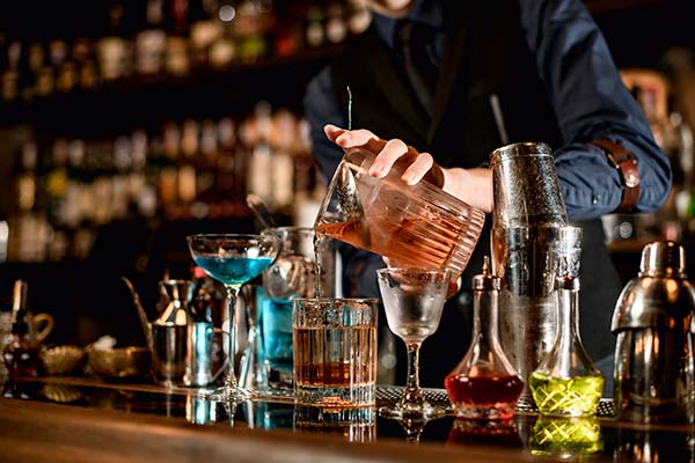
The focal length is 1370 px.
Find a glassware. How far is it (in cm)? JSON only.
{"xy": [233, 274], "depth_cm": 140.3}
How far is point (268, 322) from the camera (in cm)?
146.9
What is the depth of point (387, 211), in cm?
130.8
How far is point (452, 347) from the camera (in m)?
1.867
